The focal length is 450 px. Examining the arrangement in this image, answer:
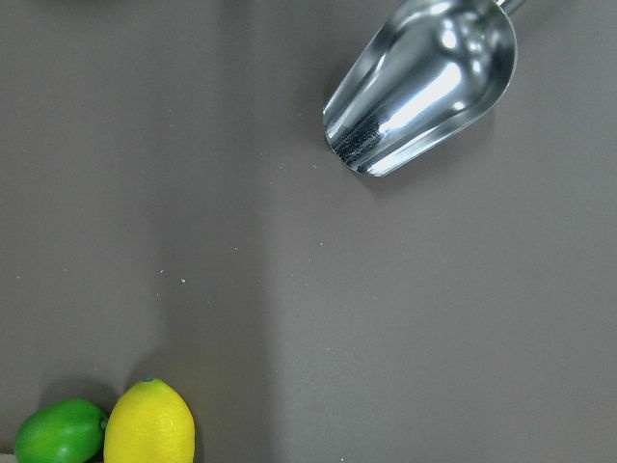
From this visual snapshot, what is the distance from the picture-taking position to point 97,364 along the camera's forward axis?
374mm

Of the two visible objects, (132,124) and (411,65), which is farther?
(132,124)

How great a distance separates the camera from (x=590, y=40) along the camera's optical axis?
34.3 cm

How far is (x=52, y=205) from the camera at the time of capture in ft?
1.209

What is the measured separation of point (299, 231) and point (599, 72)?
0.263 metres

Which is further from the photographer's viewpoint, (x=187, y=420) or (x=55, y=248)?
(x=55, y=248)

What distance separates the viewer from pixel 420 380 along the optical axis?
0.362 meters

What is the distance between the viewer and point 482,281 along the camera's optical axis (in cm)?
35.6

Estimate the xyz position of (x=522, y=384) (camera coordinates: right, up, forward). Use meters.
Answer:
(0.171, -0.124, 0.359)

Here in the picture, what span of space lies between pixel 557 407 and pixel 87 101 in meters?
0.455

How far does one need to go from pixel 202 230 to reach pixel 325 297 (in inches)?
4.49

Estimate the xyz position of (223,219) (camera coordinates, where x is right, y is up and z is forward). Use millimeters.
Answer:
(-70, 9, 363)

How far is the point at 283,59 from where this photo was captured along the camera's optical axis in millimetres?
354

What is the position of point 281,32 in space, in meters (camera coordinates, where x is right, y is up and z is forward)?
(-0.023, 0.157, 0.353)

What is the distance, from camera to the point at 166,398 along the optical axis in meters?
0.334

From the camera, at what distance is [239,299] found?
366 mm

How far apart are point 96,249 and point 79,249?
0.015m

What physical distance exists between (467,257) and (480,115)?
4.32 inches

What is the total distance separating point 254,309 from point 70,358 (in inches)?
6.38

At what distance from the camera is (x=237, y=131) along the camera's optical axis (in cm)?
35.9

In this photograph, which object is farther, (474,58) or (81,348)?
(81,348)
